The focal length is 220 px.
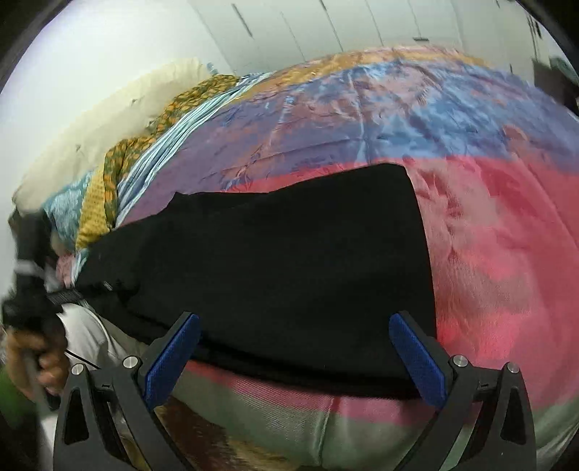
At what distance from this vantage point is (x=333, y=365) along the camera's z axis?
101mm

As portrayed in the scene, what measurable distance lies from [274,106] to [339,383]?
0.608m

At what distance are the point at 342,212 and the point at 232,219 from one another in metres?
0.103

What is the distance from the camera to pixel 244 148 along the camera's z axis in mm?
396

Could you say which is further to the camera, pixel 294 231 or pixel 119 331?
pixel 119 331

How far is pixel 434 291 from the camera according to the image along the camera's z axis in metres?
0.115

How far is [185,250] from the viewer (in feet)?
0.697

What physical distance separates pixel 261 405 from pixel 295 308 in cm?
6.4

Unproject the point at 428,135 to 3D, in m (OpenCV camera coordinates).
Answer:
(0.166, -0.138, 0.208)

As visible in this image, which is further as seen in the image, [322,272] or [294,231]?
[294,231]

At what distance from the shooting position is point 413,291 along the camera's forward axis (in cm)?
11.3

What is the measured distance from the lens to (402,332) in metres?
0.086

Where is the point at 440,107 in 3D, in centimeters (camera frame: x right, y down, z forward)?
(22.9, -21.7, 23.3)

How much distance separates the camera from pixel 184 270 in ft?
0.644

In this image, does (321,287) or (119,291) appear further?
(119,291)

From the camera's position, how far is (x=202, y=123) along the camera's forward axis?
2.460 feet

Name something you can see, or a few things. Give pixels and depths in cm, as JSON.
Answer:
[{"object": "colourful bedspread", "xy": [416, 108], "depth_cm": 25.4}, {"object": "yellow patterned cloth", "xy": [104, 195], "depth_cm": 50.4}]

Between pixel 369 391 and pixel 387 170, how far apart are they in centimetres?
16.2
